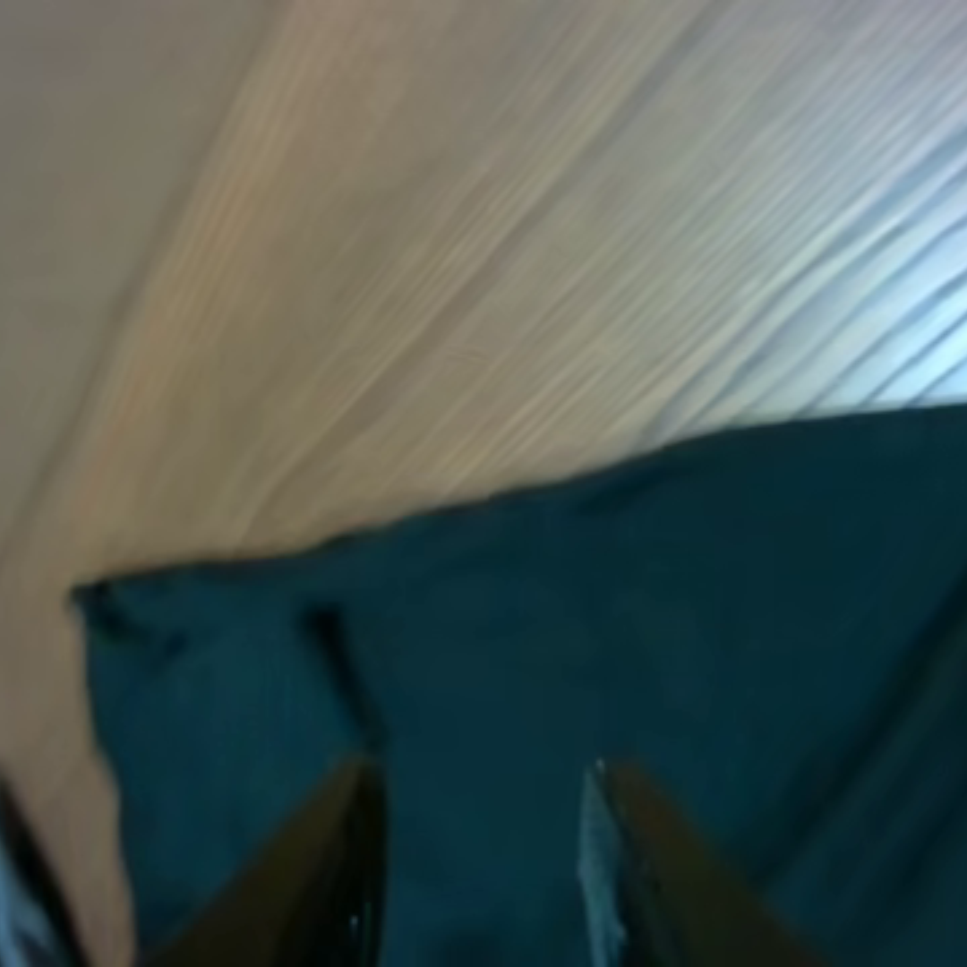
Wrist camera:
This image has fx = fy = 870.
If the hand keeps moving straight where it points, how far until the fingertips are level with the black cloth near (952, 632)? 13.8 centimeters.
Estimate how far the black cloth sits to the left or right of the gripper tips. Around 13.5 centimeters to the right.
